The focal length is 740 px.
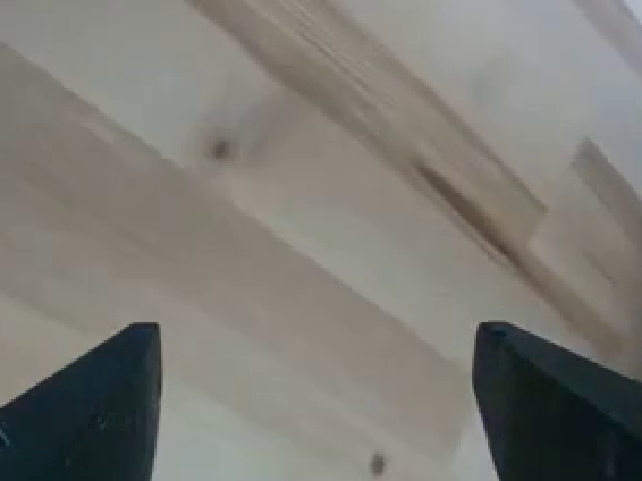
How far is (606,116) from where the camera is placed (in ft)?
0.835

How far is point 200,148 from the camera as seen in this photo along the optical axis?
17.2 centimetres

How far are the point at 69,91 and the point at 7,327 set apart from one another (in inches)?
2.04

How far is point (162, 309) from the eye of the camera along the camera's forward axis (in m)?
0.173

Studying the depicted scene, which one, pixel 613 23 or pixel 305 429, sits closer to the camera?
pixel 305 429

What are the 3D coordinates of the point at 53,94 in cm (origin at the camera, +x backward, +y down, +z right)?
(-15.1, -3.1, -5.6)

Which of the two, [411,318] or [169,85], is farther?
[411,318]

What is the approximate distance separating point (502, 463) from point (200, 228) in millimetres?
97

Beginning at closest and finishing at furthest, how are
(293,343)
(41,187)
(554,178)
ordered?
(41,187) < (293,343) < (554,178)

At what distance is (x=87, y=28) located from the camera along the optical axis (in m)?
0.152

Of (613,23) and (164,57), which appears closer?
(164,57)

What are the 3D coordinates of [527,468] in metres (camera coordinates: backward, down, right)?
(-0.093, 0.028, 0.025)

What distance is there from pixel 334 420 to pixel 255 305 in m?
0.045

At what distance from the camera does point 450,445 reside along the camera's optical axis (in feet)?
0.780

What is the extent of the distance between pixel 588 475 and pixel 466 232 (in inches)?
5.88

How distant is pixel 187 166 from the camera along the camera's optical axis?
0.171 meters

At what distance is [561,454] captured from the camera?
85 mm

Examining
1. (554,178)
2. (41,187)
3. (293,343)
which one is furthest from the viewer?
(554,178)

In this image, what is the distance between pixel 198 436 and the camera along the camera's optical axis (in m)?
0.185

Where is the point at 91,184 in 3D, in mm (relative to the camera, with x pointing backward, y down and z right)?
(-159, -12, -50)

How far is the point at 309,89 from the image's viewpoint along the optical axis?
187 millimetres

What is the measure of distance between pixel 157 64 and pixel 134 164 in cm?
2.3
